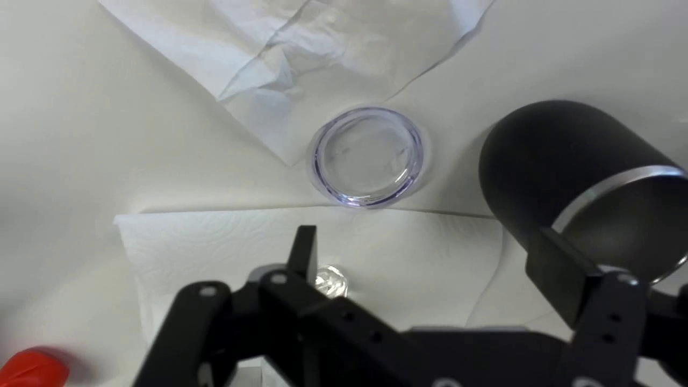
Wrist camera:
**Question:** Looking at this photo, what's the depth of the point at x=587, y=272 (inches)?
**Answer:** 4.9 in

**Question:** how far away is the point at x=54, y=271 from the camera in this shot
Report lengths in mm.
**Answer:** 313 mm

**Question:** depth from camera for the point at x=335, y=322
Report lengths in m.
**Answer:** 0.089 m

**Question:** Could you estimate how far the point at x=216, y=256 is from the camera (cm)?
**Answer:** 30.6 cm

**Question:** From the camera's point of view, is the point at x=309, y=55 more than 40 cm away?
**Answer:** no

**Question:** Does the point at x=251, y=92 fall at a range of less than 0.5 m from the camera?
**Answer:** yes

